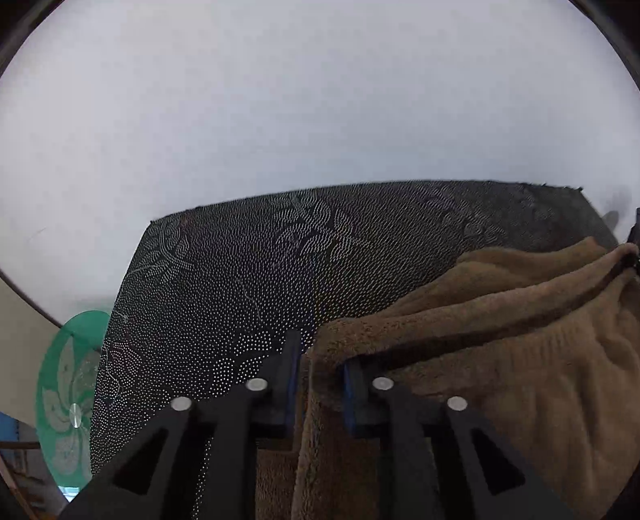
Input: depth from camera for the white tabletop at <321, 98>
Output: The depth is 21.9 cm.
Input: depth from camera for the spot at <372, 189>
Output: The depth is 26.0 cm.
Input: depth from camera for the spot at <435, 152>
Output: The depth is 26.2 cm.
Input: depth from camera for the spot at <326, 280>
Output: The depth is 18.5 cm.
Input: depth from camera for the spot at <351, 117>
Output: The depth is 23.6 cm.
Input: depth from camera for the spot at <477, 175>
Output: The depth is 27.8 cm.
